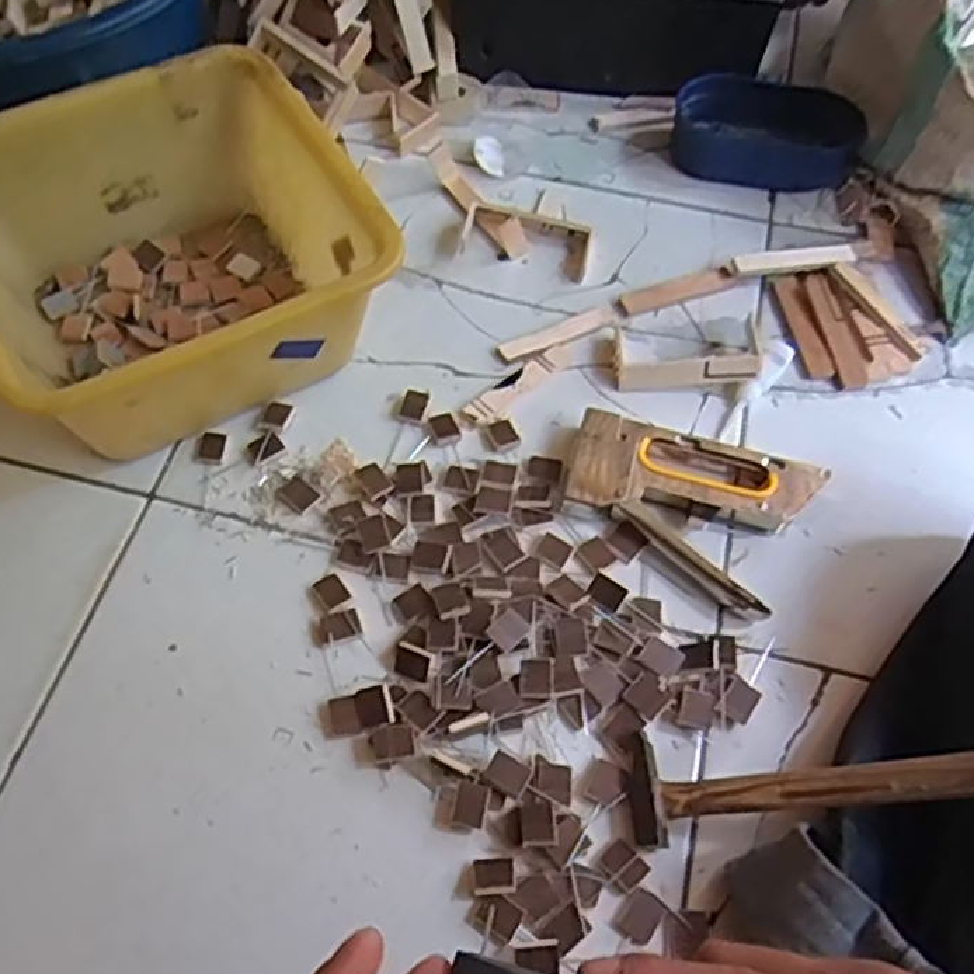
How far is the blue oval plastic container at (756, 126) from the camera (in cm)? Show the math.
Opposite edges: (673, 118), (862, 148)
Actual span ≈ 17.1 cm
Apparent span = sqrt((862 - 673)^2 + (148 - 118)^2) = 191 px
Focal length ≈ 840 px
Distance = focal length * actual span / apparent span = 840 * 17.1 / 191 = 75.2 cm
